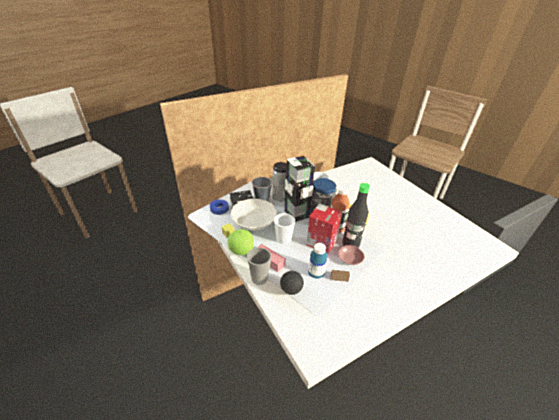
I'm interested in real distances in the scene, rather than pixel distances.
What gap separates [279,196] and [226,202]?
197 millimetres

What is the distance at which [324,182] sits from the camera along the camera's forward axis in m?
1.11

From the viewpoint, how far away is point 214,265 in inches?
69.79

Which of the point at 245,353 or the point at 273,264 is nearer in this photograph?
the point at 273,264

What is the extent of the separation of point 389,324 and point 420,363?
1.03m

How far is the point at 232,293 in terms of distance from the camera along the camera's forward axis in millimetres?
1942

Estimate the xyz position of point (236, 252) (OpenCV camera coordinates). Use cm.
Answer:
(-13.0, 12.9, 97.0)

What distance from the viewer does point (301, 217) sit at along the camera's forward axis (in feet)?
3.72

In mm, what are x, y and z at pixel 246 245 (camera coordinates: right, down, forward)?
(-99, 107, 963)

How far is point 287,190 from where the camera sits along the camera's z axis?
110.8 cm

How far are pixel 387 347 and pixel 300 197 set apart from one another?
1114 millimetres

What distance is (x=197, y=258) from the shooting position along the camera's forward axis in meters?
1.68

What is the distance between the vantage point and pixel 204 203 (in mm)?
1502

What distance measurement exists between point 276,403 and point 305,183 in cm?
107.2

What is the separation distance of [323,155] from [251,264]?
1.02m

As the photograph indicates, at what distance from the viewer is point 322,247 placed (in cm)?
89.1

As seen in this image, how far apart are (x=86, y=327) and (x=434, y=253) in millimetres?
1777

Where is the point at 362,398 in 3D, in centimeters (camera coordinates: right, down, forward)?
(39.1, 88.9, 149.2)

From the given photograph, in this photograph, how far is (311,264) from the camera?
916 mm
